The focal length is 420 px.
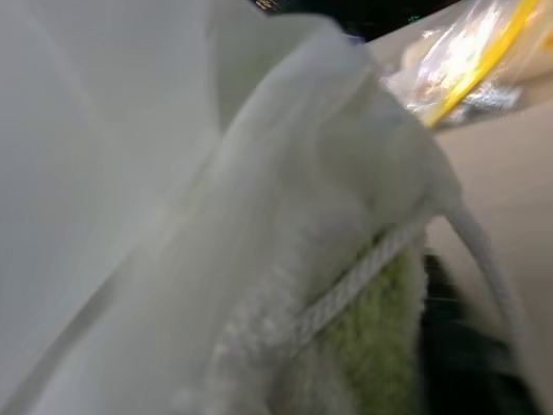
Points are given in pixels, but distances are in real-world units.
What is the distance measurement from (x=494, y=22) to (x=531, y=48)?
0.026 m

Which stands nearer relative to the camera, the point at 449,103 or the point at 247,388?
the point at 247,388

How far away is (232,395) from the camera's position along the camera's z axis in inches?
1.87

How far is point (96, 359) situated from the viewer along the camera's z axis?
0.224ft

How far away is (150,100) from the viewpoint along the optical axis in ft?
0.270

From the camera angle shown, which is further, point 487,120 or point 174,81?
point 487,120

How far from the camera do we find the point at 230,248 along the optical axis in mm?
55

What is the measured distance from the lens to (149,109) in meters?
0.082

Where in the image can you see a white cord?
(358, 281)

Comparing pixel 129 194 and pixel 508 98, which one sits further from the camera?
pixel 508 98

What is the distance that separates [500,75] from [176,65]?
0.771ft

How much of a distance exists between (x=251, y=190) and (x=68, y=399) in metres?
0.050

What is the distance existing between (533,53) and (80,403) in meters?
0.274

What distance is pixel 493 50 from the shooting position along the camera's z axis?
0.238m

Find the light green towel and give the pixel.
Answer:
[373,353]

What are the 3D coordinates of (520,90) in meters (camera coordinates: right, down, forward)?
(0.149, -0.071, 0.248)

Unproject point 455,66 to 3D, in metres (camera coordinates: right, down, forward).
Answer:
(0.116, -0.091, 0.264)

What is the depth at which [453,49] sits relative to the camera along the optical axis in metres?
0.264

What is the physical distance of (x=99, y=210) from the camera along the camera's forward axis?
0.091 m
